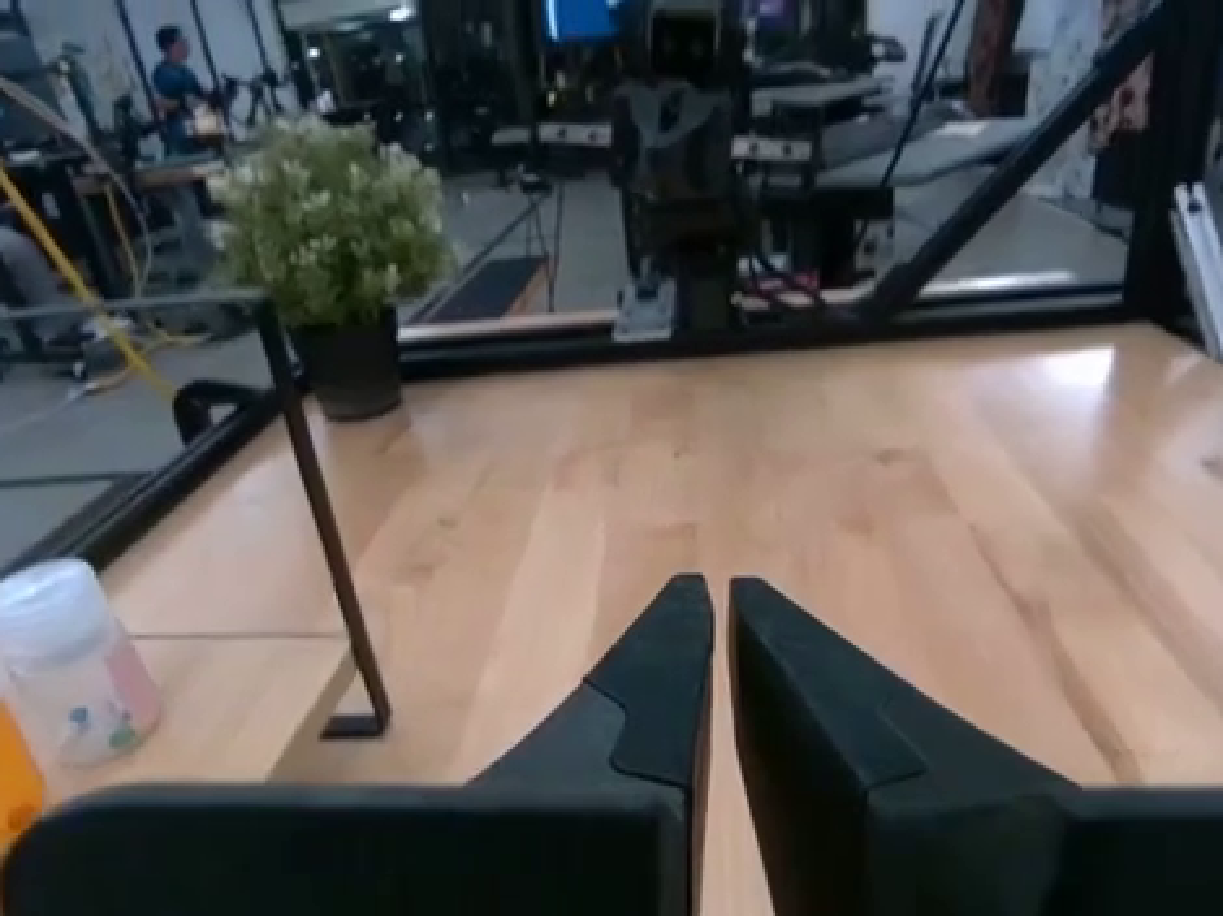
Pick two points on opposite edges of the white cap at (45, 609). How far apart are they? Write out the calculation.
Actual size ≈ 3.1 cm
Edges: (25, 570), (70, 659)
Size in pixels = √((70 - 25)² + (659 - 570)²) = 100 px
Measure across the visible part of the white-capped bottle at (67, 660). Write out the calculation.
Actual size ≈ 6.7 cm
Edges: (23, 571), (115, 755)
Size in pixels = √((115 - 23)² + (755 - 571)²) = 206 px
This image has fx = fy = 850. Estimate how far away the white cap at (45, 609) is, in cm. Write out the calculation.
Distance from the camera = focal length · actual size / size in pixels = 850 · 3.1 / 100 = 26.4 cm
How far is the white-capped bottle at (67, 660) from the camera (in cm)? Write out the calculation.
Distance from the camera = focal length · actual size / size in pixels = 850 · 6.7 / 206 = 27.6 cm
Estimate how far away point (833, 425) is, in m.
0.57
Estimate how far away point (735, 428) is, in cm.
58.2
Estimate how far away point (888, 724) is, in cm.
6.7
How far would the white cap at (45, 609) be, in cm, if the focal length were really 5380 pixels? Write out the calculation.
Distance from the camera = focal length · actual size / size in pixels = 5380 · 3.1 / 100 = 166.8 cm
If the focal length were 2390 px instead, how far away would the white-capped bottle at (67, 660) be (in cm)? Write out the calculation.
Distance from the camera = focal length · actual size / size in pixels = 2390 · 6.7 / 206 = 77.7 cm
